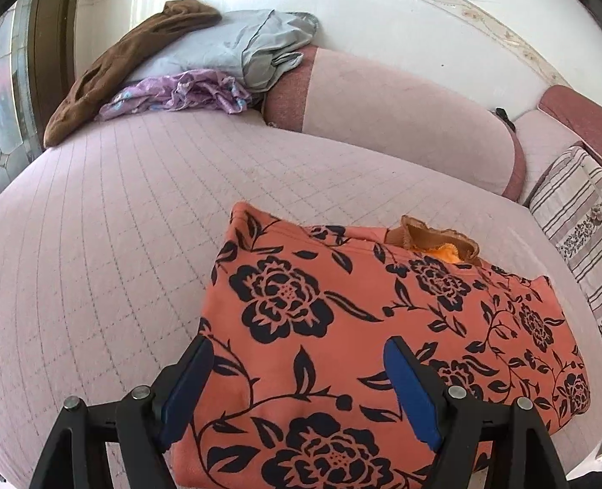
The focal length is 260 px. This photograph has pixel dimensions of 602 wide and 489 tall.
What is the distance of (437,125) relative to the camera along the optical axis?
55.1 cm

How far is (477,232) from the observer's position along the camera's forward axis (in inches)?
14.58

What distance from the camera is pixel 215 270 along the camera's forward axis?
7.78 inches

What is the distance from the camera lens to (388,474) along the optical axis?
10.2 cm

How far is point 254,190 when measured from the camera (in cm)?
31.6

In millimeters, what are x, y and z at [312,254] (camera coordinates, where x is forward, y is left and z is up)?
(236, -10, -9)

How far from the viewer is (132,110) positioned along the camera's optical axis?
472mm

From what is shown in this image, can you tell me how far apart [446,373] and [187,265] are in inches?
9.04

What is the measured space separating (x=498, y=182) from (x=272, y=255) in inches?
29.29

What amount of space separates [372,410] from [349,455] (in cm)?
3.3

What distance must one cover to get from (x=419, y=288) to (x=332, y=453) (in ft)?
0.560

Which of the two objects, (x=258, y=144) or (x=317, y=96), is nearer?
(x=258, y=144)

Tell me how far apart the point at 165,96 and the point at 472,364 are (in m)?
0.709

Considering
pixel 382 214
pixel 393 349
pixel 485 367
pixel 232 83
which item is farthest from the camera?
pixel 232 83

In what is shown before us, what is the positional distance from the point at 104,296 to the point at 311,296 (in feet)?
0.563

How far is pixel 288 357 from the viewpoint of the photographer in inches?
6.18

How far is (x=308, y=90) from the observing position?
53.0cm

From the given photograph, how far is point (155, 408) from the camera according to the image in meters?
0.058

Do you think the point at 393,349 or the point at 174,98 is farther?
the point at 174,98

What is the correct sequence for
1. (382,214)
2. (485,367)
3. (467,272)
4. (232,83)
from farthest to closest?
(232,83) > (382,214) > (467,272) > (485,367)

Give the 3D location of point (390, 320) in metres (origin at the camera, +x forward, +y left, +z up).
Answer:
(0.195, -0.072, -0.060)

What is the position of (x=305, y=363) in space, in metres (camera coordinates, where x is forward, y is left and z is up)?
(0.155, -0.003, -0.076)
